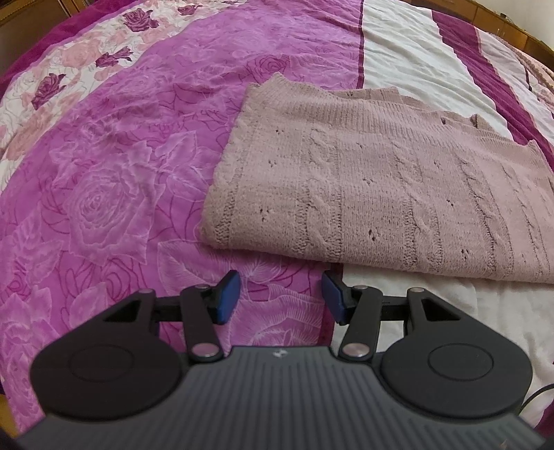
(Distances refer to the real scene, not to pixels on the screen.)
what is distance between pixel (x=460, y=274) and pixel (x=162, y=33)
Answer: 71.5 cm
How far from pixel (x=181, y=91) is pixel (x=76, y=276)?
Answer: 24.6 cm
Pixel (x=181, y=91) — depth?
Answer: 28.4 cm
